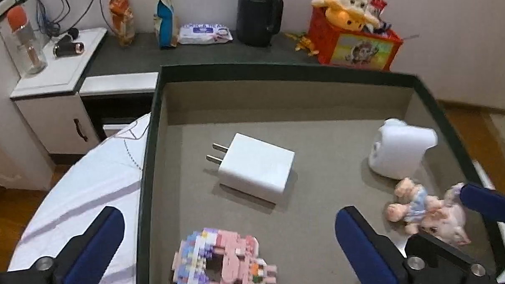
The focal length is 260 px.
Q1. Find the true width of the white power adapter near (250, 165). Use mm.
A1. 51 mm

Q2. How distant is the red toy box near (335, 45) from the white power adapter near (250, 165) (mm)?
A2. 797 mm

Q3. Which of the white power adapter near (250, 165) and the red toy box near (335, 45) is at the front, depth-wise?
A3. the white power adapter

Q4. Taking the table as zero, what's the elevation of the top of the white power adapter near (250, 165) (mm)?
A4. 24 mm

